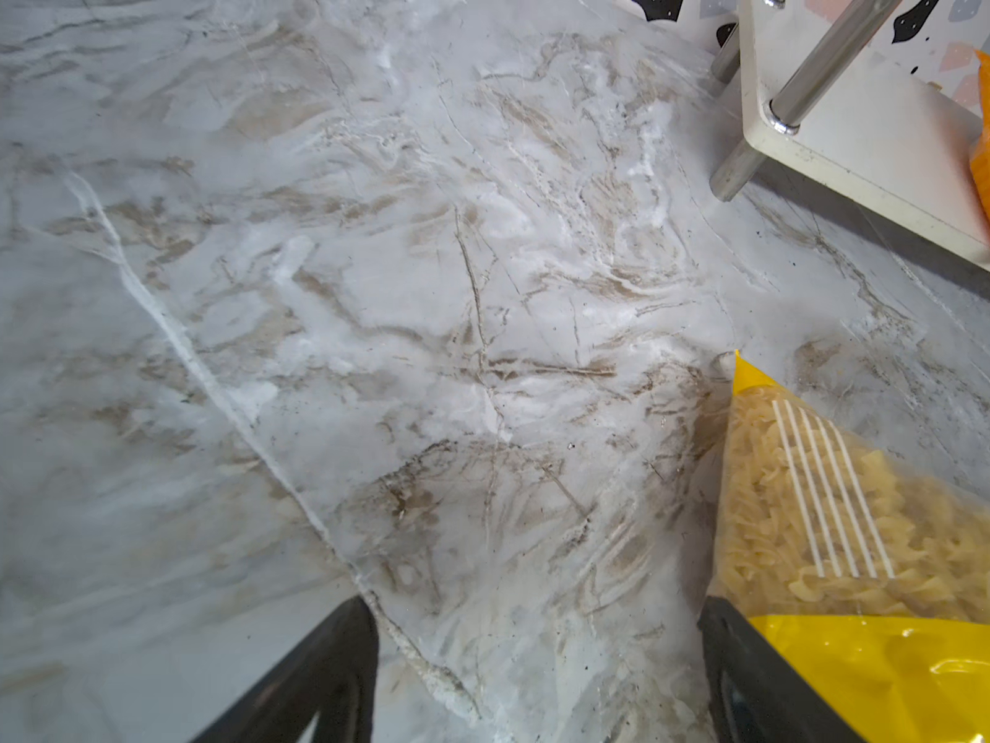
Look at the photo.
Q: teleop check: sideways distance from claw to the bag @ (951, 623), in meters? Positive means right.
A: 0.152
Q: How much farther forward along the gripper's pointing direction is the bag @ (951, 623) than the fingertips, in meters?
A: 0.040
